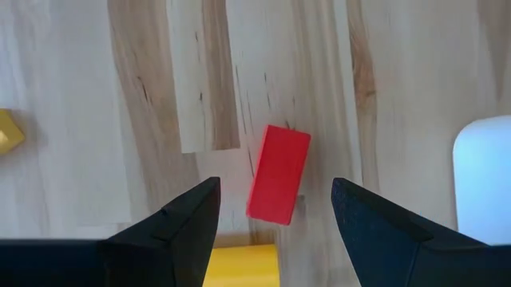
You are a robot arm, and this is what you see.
Which one is the hand closer to, the short red block at (279, 173) or the yellow block at (241, 267)? Answer: the short red block
